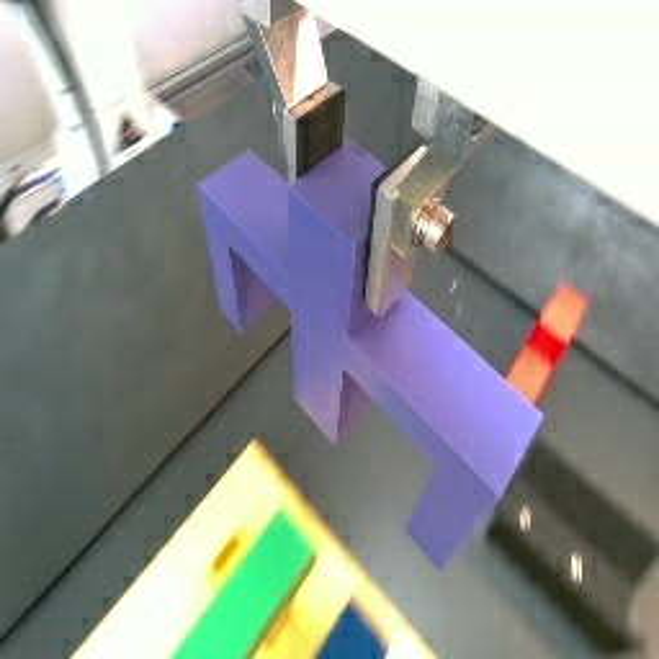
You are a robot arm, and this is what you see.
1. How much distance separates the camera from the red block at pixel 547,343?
roughly 15.4 in
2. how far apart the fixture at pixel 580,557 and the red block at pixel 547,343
roughly 6.0 in
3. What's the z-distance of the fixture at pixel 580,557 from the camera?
roughly 14.7 in
